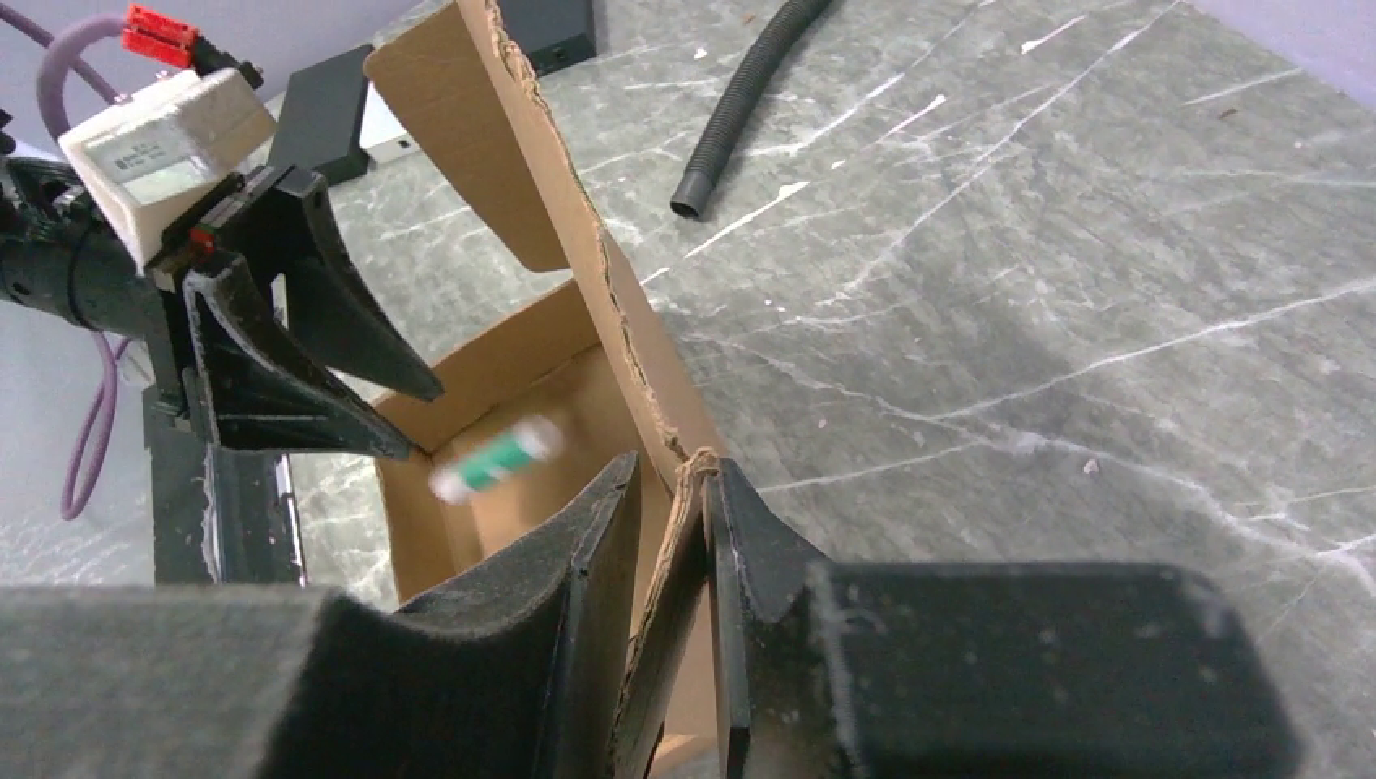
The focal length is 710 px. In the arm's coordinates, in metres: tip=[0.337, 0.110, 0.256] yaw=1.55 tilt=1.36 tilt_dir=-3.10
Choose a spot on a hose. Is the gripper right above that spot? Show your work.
Hose: pixel (695, 202)
Where the gripper would land: (828, 639)
Error right in the image ~ -0.068 m
Error up in the image ~ 0.290 m
Image right, in the arm's axes = (cos(yaw), sin(yaw)) = (cos(1.55), sin(1.55)) = (0.021, 1.000)
Image up, in the arm's axes = (-sin(yaw), cos(yaw)) = (-1.000, 0.021)
Move = error right * image right + error up * image up = -0.068 * (0.021, 1.000) + 0.290 * (-1.000, 0.021) = (-0.291, -0.062) m
Target = tip + move = (0.337, 0.110) + (-0.291, -0.062) = (0.046, 0.048) m
Distance to move = sqrt((-0.291)**2 + (-0.062)**2) = 0.298 m
Lined up (within 0.02 m)? 0.298 >= 0.02, so no
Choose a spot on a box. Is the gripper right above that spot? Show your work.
Box: pixel (575, 361)
Where the gripper would land: (828, 639)
Error right in the image ~ -0.157 m
Error up in the image ~ 0.185 m
Image right, in the arm's axes = (cos(yaw), sin(yaw)) = (cos(1.55), sin(1.55)) = (0.021, 1.000)
Image up, in the arm's axes = (-sin(yaw), cos(yaw)) = (-1.000, 0.021)
Move = error right * image right + error up * image up = -0.157 * (0.021, 1.000) + 0.185 * (-1.000, 0.021) = (-0.188, -0.153) m
Target = tip + move = (0.337, 0.110) + (-0.188, -0.153) = (0.149, -0.043) m
Distance to move = sqrt((-0.188)**2 + (-0.153)**2) = 0.242 m
Lined up (within 0.02 m)? 0.242 >= 0.02, so no
